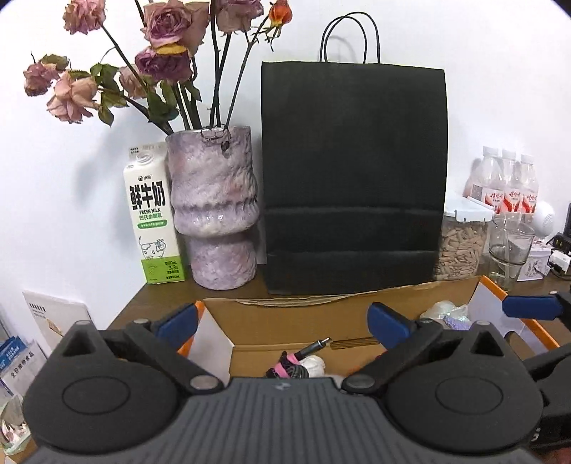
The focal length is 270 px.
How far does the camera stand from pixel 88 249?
0.539 metres

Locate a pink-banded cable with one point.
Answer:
(296,358)

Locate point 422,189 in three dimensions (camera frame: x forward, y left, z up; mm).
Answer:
(325, -190, 67)

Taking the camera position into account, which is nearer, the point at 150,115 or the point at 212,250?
the point at 150,115

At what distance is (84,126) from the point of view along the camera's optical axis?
0.430 meters

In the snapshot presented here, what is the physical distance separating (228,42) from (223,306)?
0.300 m

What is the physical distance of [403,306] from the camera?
10.50 inches

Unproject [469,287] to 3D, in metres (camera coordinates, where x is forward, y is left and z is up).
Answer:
(0.263, -0.227, -0.059)

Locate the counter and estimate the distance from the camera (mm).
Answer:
(157, 299), 383 mm

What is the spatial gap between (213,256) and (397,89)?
350 mm

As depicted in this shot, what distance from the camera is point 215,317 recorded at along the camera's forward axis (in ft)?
0.862

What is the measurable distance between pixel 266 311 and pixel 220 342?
58 millimetres

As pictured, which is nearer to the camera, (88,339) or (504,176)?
(88,339)

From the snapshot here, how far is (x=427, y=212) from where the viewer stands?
0.335 meters

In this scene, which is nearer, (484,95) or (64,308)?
(484,95)

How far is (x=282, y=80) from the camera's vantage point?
0.299m

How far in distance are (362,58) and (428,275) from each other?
0.375 meters

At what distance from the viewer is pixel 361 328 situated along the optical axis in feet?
0.909

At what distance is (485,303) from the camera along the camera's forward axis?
24.2cm
